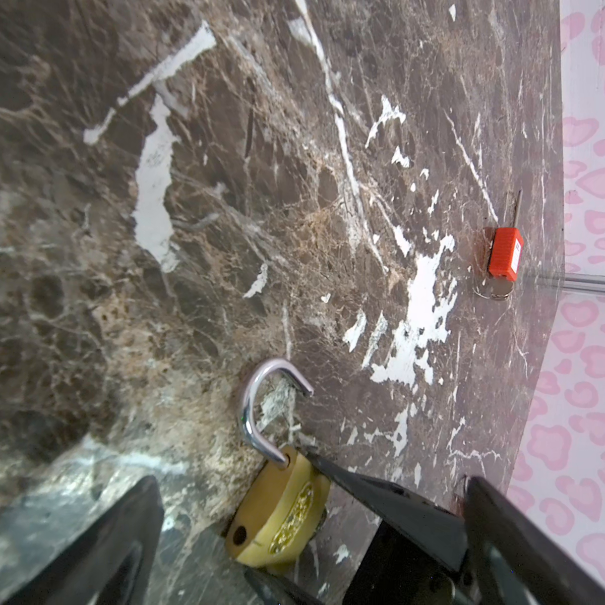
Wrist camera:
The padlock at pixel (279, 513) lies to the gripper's left.
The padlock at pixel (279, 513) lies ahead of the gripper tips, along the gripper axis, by 3.4 cm.
